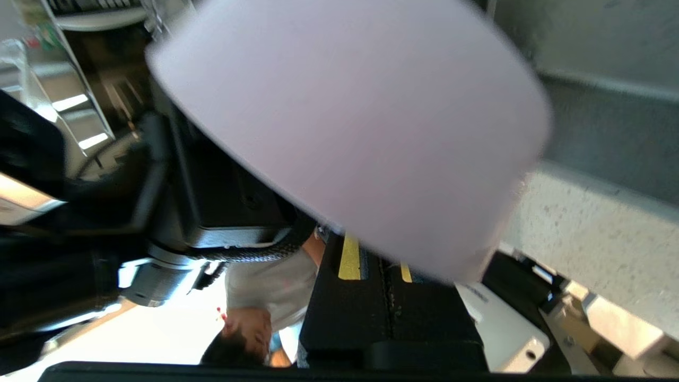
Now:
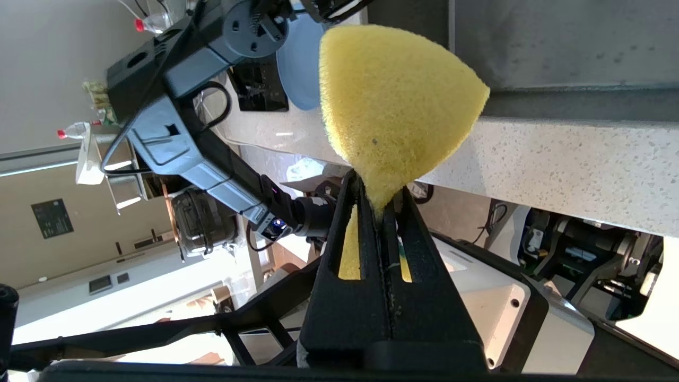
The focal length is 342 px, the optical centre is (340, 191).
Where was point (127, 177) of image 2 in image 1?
[85, 113]
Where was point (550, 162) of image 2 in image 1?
[625, 254]
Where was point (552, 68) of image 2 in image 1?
[635, 59]
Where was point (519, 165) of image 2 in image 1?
[577, 240]
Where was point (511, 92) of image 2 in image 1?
[564, 78]
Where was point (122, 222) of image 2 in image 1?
hidden
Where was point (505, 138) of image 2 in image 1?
[566, 202]
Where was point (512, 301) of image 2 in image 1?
[528, 353]
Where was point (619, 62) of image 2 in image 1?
out of view
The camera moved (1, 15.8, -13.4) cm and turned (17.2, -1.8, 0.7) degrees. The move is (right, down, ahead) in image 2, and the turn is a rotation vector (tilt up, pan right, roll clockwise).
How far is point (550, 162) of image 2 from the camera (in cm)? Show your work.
Same point in image 1: (625, 254)
Lens distortion: small
With the camera's turn undone = (625, 254) rotated by (-17.2, 1.8, -0.7) degrees = (678, 370)
Parallax in y = 370 - 162 = 208 px
Pixels from centre = 370 - 191 = 179 px
Depth = (focal length × move down - pixels from centre × move ahead) / parallax = (342 × 15.8 - 179 × (-13.4)) / 208 = (5403.6 - (-2398.6)) / 208 = 7802.2 / 208 = 37.5 cm
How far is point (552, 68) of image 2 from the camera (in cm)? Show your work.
Same point in image 1: (635, 59)
Lens distortion: small
With the camera's turn undone = (635, 59) rotated by (-17.2, 1.8, -0.7) degrees = (632, 162)
Parallax in y = 162 - 68 = 94 px
Pixels from centre = 162 - 191 = -29 px
Depth = (focal length × move down - pixels from centre × move ahead) / parallax = (342 × 15.8 - (-29) × (-13.4)) / 94 = (5403.6 - 388.6) / 94 = 5015 / 94 = 53.4 cm
